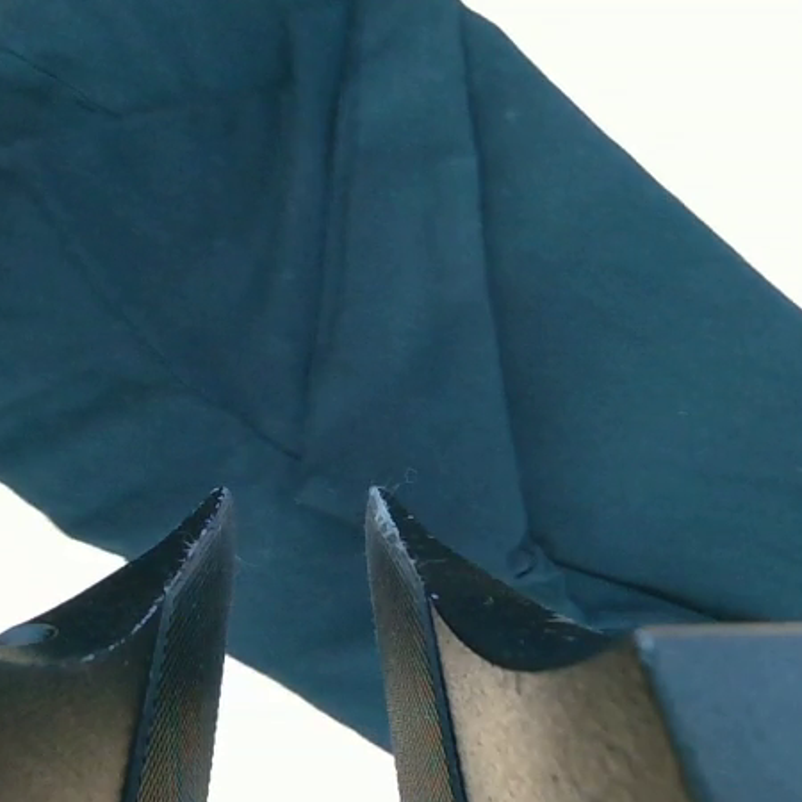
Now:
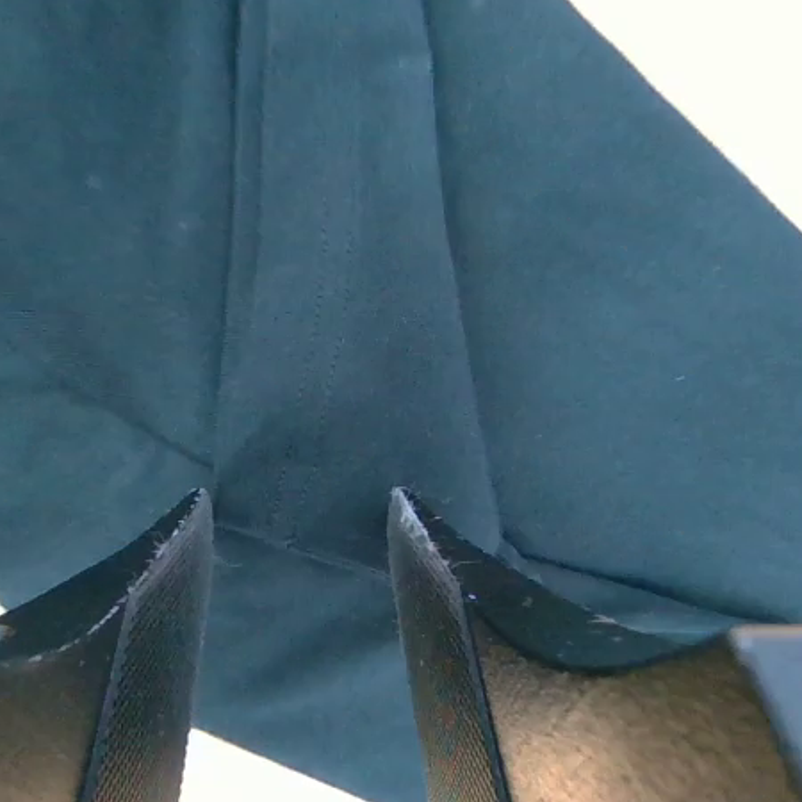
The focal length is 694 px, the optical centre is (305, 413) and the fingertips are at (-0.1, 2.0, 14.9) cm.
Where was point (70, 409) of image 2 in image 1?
[196, 408]
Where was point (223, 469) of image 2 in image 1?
[308, 463]
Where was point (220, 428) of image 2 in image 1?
[307, 431]
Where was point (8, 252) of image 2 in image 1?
[157, 291]
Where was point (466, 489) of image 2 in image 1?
[499, 497]
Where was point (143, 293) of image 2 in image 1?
[255, 323]
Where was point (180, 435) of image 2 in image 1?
[279, 434]
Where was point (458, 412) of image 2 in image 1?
[495, 432]
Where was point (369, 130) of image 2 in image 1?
[428, 209]
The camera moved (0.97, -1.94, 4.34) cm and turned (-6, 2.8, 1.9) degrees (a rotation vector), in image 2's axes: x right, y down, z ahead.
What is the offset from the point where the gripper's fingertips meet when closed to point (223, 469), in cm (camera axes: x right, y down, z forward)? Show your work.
In image 1: (308, 463)
Lens distortion: small
Without the rotation = (308, 463) rotated by (6, -2.8, -1.9) degrees = (275, 391)
Shift in y = 391 - 469 = -78 px
Pixels from centre = 391 - 413 = -22 px
Depth = (focal length * move down - pixels from centre * move ahead) / shift = (694 * (-1.94) - (-22) * 4.34) / (-78) = (-1346.36 - (-95.48)) / (-78) = -1250.88 / (-78) = 16.0 cm
Right of the camera = (x - centre x) * depth / focal length = (223 - 305) * 16.0 / 694 = -1.9 cm
Down from the camera = (y - centre y) * depth / focal length = (469 - 413) * 16.0 / 694 = 1.3 cm
From the fingertips = (right, down, depth) - fingertips = (-1.9, 1.3, 16.0) - (-0.1, 2.0, 14.9) = (-1.8, -0.7, 1.1) cm
Would the fingertips close on that exact spot? maybe
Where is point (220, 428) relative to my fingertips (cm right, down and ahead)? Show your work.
In image 1: (307, 431)
Lens distortion: small
Without the rotation = (307, 431) rotated by (6, -2.8, -1.9) degrees = (272, 359)
Shift in y = 359 - 428 = -69 px
Pixels from centre = 359 - 413 = -54 px
Depth = (focal length * move down - pixels from centre * move ahead) / shift = (694 * (-1.94) - (-54) * 4.34) / (-69) = (-1346.36 - (-234.36)) / (-69) = -1112 / (-69) = 16.1 cm
Right of the camera = (x - centre x) * depth / focal length = (220 - 305) * 16.1 / 694 = -2.0 cm
Down from the camera = (y - centre y) * depth / focal length = (428 - 413) * 16.1 / 694 = 0.3 cm
From the fingertips = (right, down, depth) - fingertips = (-2.0, 0.3, 16.1) - (-0.1, 2.0, 14.9) = (-1.9, -1.7, 1.2) cm
Would the fingertips close on that exact spot? no
